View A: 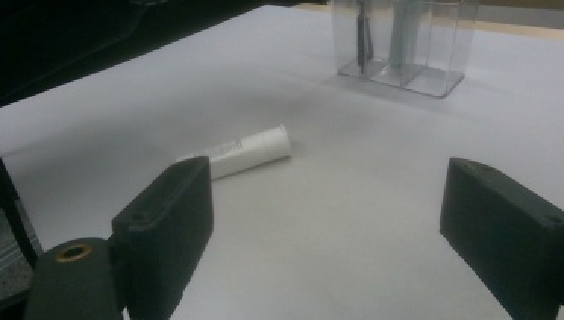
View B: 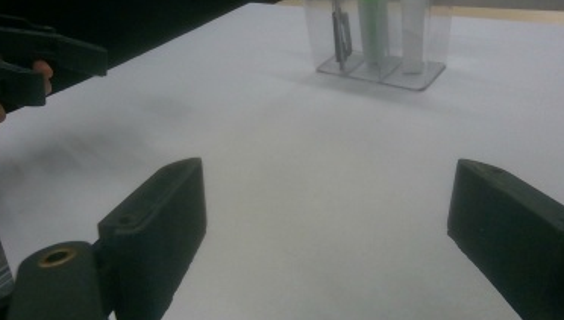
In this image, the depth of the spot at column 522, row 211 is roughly seven centimetres.
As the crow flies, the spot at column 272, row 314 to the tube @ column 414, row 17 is twenty-four centimetres.
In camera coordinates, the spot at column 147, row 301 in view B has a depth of seven centimetres.
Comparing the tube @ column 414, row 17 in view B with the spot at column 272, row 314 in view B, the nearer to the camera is the spot at column 272, row 314 in view B.
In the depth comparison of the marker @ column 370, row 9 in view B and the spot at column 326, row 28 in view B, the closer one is the marker @ column 370, row 9 in view B.
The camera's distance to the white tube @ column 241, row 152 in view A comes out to twenty-six centimetres.
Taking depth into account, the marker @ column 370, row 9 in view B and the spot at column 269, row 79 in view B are fourteen centimetres apart.
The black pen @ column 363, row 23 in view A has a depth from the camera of thirty-one centimetres.
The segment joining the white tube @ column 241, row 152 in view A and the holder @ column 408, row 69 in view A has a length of eighteen centimetres.
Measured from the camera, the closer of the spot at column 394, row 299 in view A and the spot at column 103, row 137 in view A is the spot at column 394, row 299 in view A.
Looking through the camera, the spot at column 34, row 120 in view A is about forty centimetres away.
